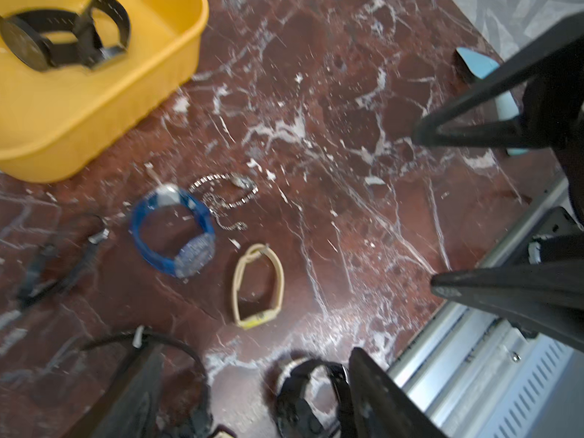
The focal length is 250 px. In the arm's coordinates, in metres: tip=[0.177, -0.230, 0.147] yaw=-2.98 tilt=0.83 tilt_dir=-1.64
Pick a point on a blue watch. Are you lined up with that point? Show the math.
Blue watch: at (181, 266)
Going straight down, the gripper lands at: (219, 334)
Gap right in the picture ≈ -0.036 m
Gap up in the picture ≈ 0.051 m
Picture right, in the arm's axes = (cos(yaw), sin(yaw)) = (cos(-2.98), sin(-2.98)) = (-0.987, -0.161)
Picture up, in the arm's axes = (-sin(yaw), cos(yaw)) = (0.161, -0.987)
Move = gap right × picture right + gap up × picture up = -0.036 × (-0.987, -0.161) + 0.051 × (0.161, -0.987) = (0.044, -0.045) m
New position = tip + move = (0.177, -0.230) + (0.044, -0.045) = (0.221, -0.275) m
Distance to move = √(0.044² + (-0.045)²) = 0.063 m
Lined up (within 0.02 m)? 0.063 ≥ 0.02, so no
